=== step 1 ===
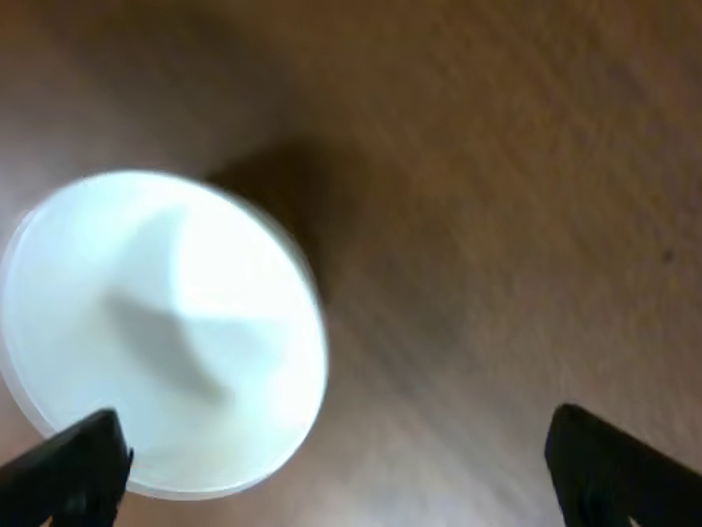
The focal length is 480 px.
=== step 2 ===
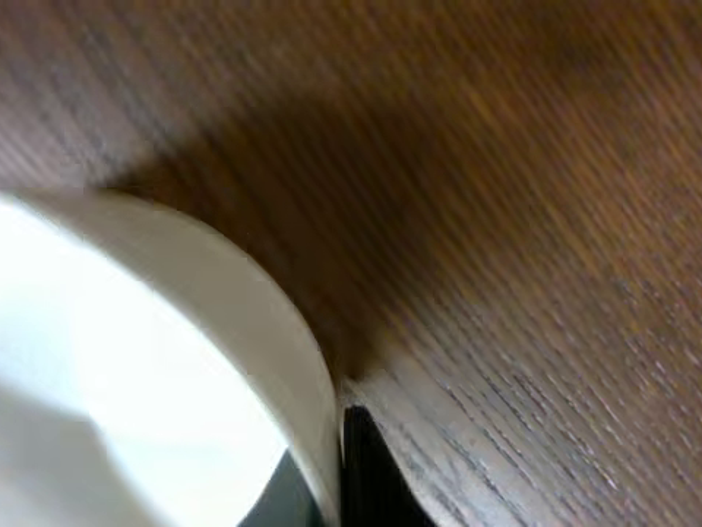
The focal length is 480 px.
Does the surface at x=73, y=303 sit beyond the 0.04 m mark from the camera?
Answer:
Yes.
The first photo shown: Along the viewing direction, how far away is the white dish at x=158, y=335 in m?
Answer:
0.210 m.
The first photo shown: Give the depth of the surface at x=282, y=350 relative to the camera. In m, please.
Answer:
0.204 m.
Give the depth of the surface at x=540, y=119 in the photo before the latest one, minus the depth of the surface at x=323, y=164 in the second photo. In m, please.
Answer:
0.074 m.
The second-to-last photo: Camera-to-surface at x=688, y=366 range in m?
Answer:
0.184 m.
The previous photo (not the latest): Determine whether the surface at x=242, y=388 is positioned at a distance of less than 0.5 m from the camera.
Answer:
Yes.
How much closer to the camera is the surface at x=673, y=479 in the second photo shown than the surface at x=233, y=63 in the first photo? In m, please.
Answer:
0.076 m.
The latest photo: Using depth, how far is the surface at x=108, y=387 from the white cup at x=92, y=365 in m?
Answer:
0.007 m.
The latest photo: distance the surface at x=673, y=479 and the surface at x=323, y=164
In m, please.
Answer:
0.100 m.
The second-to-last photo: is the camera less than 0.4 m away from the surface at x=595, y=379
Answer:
Yes.
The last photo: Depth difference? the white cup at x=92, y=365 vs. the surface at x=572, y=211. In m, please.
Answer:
0.021 m.
